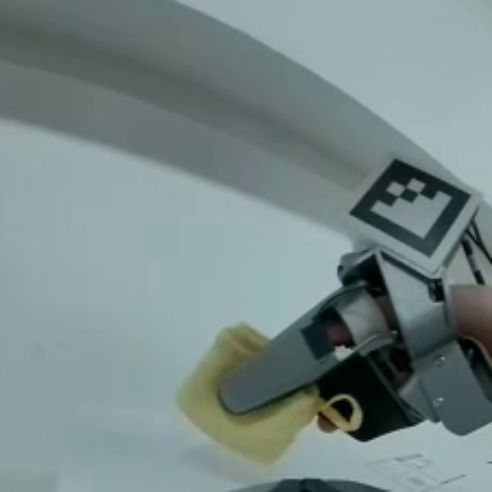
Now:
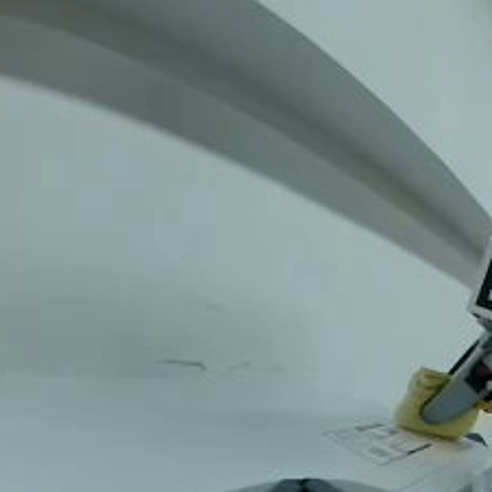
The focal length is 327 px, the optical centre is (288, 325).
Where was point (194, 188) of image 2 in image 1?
[244, 233]
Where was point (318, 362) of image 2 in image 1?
hidden
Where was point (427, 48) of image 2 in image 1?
[457, 82]
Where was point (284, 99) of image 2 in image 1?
[323, 143]
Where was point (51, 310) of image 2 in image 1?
[115, 346]
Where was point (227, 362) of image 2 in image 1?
hidden
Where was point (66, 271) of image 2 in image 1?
[129, 311]
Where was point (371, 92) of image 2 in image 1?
[405, 134]
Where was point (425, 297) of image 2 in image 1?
hidden
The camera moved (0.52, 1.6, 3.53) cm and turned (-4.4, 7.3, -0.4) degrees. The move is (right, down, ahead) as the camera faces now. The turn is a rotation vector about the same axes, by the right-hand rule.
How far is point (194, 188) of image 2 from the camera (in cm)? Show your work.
In image 1: (244, 233)
Lens distortion: too large to triangulate
Depth ~ 48.4 cm
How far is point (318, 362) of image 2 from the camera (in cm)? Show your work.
In image 1: hidden, so can't triangulate
Depth ~ 68.9 cm
